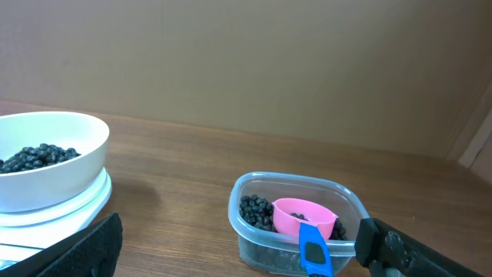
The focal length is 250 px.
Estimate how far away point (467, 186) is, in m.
0.526
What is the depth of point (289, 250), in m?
0.239
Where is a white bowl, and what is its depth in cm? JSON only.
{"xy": [34, 188], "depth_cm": 25.0}
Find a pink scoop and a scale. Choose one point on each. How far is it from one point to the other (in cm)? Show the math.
Pink scoop: at (284, 224), depth ≈ 27.9 cm
Scale: at (33, 229), depth ≈ 27.1 cm
Difference across the image ≈ 27.7 cm
Depth difference = 27.9 − 27.1 = 0.8 cm
Distance = √(difference across the image² + depth difference²) = √(27.7² + 0.8²) = 27.7 cm
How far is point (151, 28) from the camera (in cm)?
54.9
